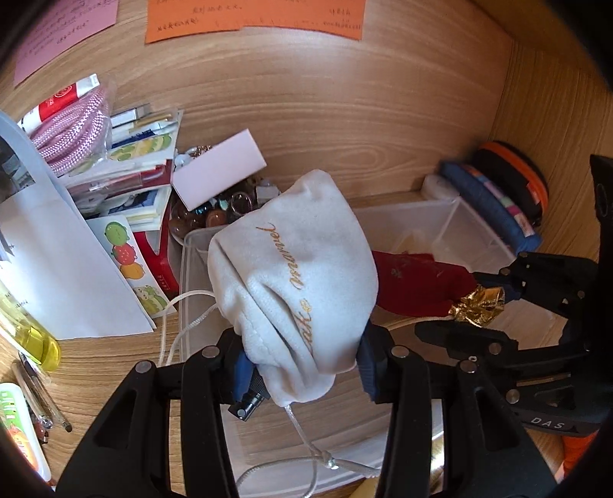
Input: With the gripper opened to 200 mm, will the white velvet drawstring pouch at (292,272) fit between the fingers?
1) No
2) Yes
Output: 2
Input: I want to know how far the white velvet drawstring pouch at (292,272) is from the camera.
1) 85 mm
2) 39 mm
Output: 1
